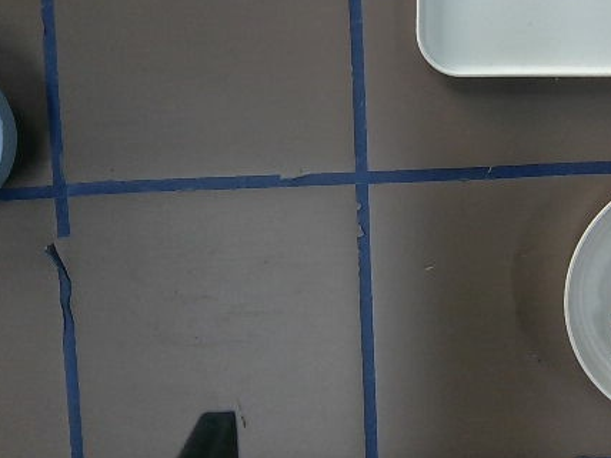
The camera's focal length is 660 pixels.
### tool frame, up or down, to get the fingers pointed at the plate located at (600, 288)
Down

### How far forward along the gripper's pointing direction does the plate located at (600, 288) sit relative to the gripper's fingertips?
35.0 cm

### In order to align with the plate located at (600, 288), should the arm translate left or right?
Right

